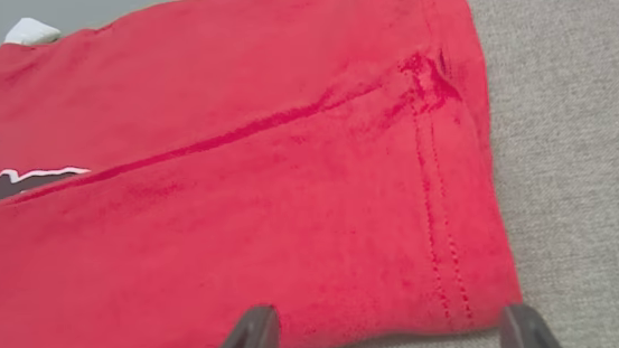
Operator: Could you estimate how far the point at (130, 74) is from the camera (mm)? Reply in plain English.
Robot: The depth of the point at (130, 74) is 278 millimetres.
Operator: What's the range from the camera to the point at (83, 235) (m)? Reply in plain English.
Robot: The z-distance from the camera to the point at (83, 235) is 0.198 metres.
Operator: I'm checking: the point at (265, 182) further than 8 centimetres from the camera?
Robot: yes
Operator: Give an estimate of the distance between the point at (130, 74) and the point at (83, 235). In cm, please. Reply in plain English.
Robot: The vector from the point at (130, 74) to the point at (83, 235) has a length of 10.4 centimetres.
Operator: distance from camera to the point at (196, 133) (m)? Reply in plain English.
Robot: Measured from the camera, the point at (196, 133) is 0.214 metres away.
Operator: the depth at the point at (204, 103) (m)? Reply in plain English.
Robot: The z-distance from the camera to the point at (204, 103) is 0.238 metres.
